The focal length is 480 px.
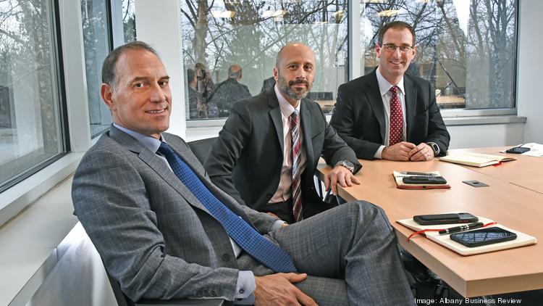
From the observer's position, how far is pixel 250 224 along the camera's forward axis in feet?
5.88

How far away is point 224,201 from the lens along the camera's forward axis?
1.76m

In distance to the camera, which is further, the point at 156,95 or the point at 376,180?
the point at 376,180

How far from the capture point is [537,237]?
1.38 metres

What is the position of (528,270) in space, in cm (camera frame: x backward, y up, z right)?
(-115, -28, 62)

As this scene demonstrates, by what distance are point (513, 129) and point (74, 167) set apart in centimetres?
426

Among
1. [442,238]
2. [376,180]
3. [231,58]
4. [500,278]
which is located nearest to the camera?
[500,278]

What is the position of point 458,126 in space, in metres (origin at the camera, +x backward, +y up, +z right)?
(-4.77, 0.26, 1.86)

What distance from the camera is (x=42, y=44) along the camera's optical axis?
7.48ft

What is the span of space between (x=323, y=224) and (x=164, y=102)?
0.69 m

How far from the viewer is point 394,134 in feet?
9.79

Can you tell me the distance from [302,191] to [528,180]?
3.53ft

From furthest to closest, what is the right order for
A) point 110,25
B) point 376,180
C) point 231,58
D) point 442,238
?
point 231,58, point 110,25, point 376,180, point 442,238

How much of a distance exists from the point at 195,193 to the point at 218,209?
0.10 m

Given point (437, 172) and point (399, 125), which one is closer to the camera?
point (437, 172)

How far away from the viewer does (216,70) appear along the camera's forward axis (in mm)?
4516

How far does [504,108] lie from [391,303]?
4.33 meters

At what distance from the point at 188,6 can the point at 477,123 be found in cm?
303

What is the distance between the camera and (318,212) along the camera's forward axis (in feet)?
8.36

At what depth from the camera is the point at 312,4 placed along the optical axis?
4633 mm

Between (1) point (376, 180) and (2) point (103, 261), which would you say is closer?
(2) point (103, 261)

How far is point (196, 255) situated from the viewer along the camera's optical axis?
146 centimetres

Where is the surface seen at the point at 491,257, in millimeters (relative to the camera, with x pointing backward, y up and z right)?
(-1244, -269, 570)
